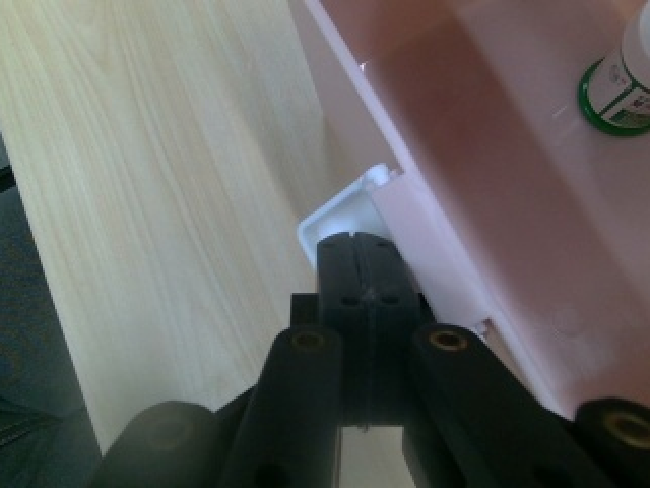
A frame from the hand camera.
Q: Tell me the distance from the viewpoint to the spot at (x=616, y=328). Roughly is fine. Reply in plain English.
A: Looking through the camera, the spot at (x=616, y=328) is about 19 cm away.
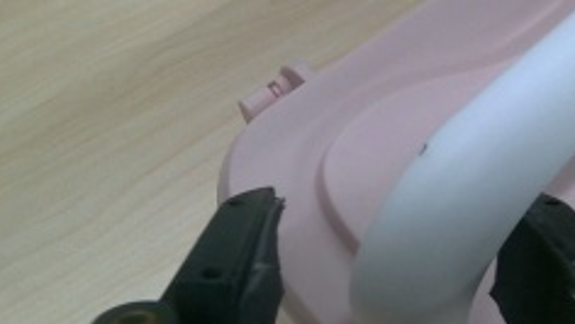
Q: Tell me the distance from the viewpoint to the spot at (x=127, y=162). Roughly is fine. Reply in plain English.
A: Looking through the camera, the spot at (x=127, y=162) is about 28 cm away.
